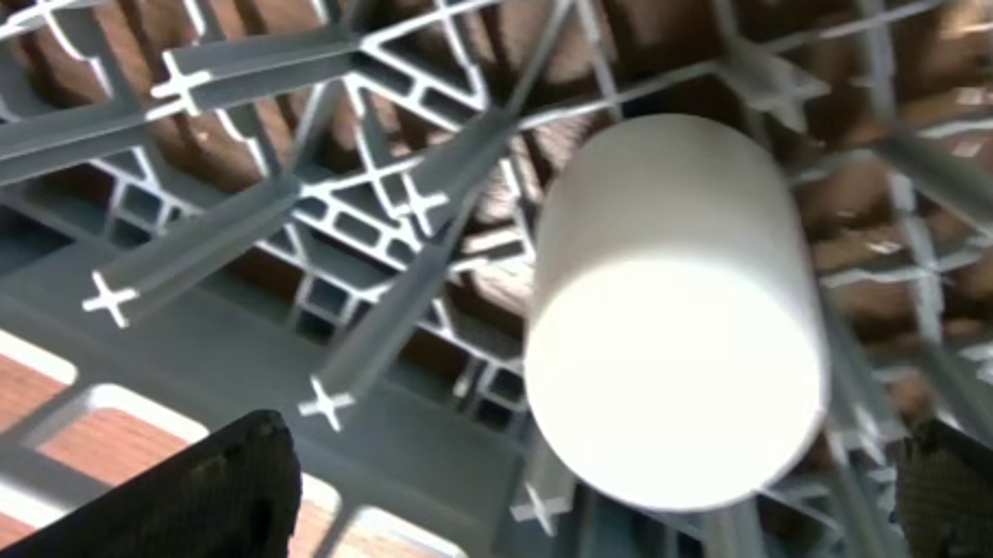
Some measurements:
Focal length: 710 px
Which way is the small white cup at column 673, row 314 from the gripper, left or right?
Going by the photo, right.

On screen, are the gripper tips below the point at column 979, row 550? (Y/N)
N.

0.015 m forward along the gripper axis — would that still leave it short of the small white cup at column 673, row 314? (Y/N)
Y

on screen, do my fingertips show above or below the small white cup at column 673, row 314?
In the picture, the fingertips are below the small white cup at column 673, row 314.

